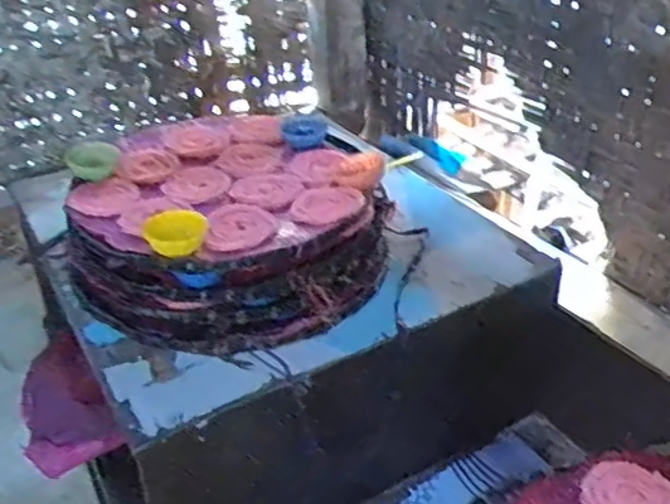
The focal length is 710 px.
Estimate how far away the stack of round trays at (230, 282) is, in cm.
83.7
